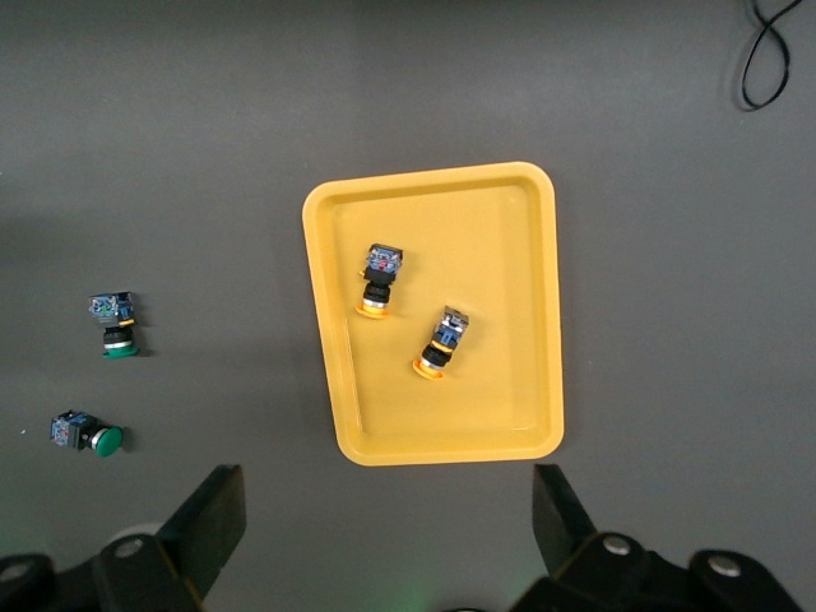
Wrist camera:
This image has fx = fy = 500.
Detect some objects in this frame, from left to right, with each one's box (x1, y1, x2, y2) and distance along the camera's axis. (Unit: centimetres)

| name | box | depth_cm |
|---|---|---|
| small toy robot | [50, 411, 122, 458] | 63.0 |
| small toy robot | [88, 292, 139, 360] | 58.6 |
| yellow tray | [303, 162, 564, 465] | 54.4 |
| small toy robot | [356, 244, 403, 319] | 52.8 |
| small toy robot | [413, 306, 469, 380] | 53.9 |

